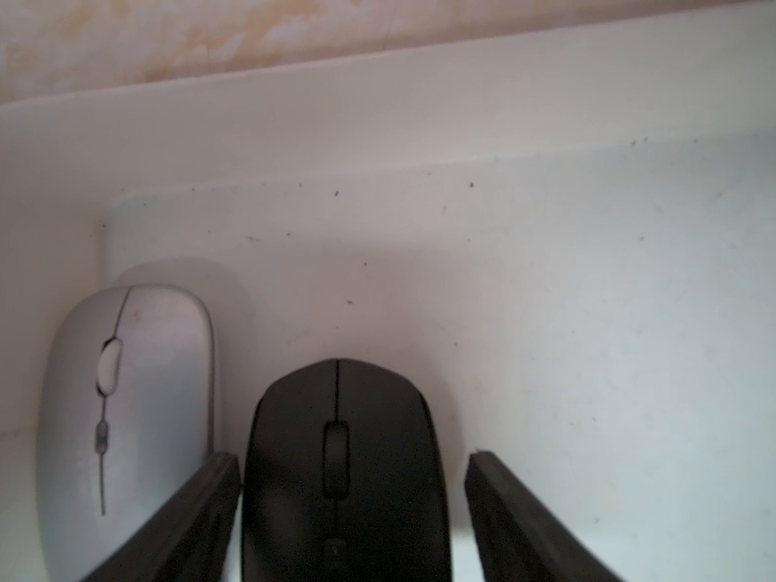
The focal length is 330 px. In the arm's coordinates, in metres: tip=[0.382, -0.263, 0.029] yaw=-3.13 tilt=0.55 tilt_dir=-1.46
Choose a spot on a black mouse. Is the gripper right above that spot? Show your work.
Black mouse: pixel (345, 500)
Going straight down, the gripper lands at: (347, 471)
Gap right in the picture ≈ 0.000 m
Gap up in the picture ≈ -0.001 m
Picture right, in the arm's axes = (cos(yaw), sin(yaw)) = (cos(-3.13), sin(-3.13)) = (-1.000, -0.012)
Picture up, in the arm's axes = (-sin(yaw), cos(yaw)) = (0.012, -1.000)
Move = gap right × picture right + gap up × picture up = 0.000 × (-1.000, -0.012) + (-0.001) × (0.012, -1.000) = (0.000, 0.001) m
New position = tip + move = (0.382, -0.263) + (0.000, 0.001) = (0.382, -0.262) m
Distance to move = √(0.000² + 0.001²) = 0.001 m
Lined up (within 0.02 m)? 0.001 < 0.02, so yes
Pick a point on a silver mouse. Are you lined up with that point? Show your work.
Silver mouse: pixel (128, 380)
Going straight down, the gripper lands at: (347, 471)
Gap right in the picture ≈ -0.064 m
Gap up in the picture ≈ 0.026 m
Picture right, in the arm's axes = (cos(yaw), sin(yaw)) = (cos(-3.13), sin(-3.13)) = (-1.000, -0.012)
Picture up, in the arm's axes = (-sin(yaw), cos(yaw)) = (0.012, -1.000)
Move = gap right × picture right + gap up × picture up = -0.064 × (-1.000, -0.012) + 0.026 × (0.012, -1.000) = (0.064, -0.025) m
New position = tip + move = (0.382, -0.263) + (0.064, -0.025) = (0.446, -0.288) m
Distance to move = √(0.064² + (-0.025)²) = 0.069 m
Lined up (within 0.02 m)? 0.069 ≥ 0.02, so no
